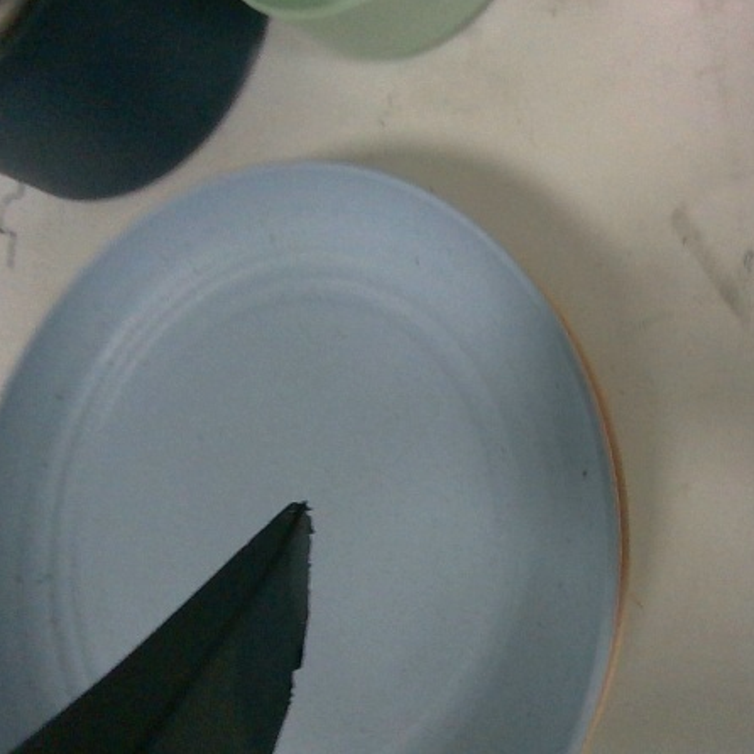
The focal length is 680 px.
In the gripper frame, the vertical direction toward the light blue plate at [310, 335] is down.
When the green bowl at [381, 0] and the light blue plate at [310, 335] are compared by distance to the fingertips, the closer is the light blue plate.
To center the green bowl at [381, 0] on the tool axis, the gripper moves 1.5 inches left and 2.4 inches up.
